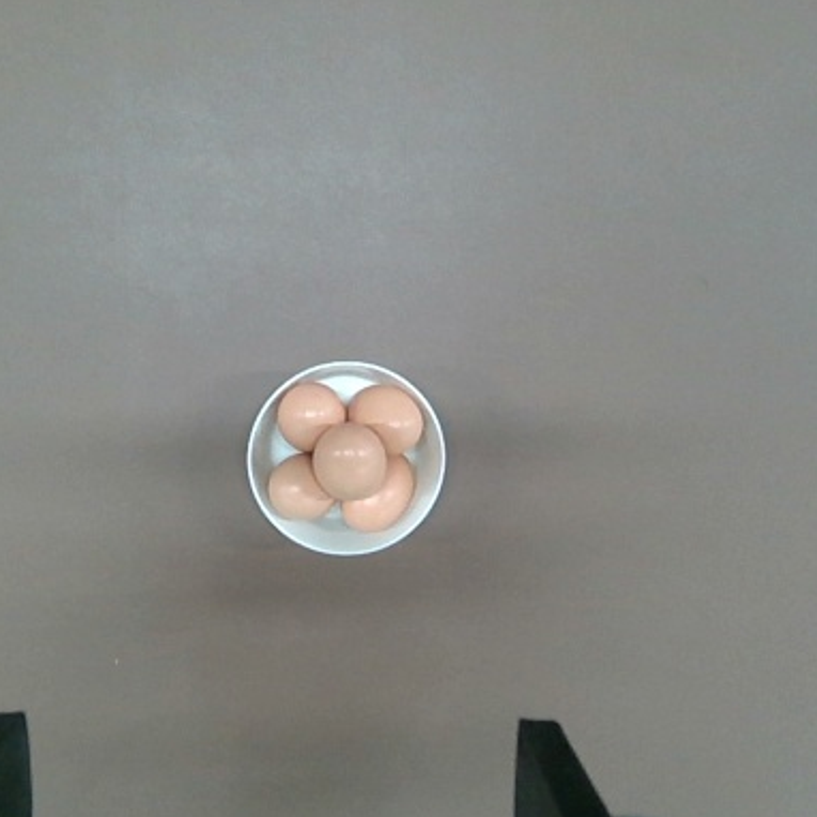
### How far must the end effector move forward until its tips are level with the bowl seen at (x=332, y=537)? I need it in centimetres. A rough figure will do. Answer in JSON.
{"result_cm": 35}

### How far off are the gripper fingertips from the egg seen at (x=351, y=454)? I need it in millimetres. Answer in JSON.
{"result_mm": 324}

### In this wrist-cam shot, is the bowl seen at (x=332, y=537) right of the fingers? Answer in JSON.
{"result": true}

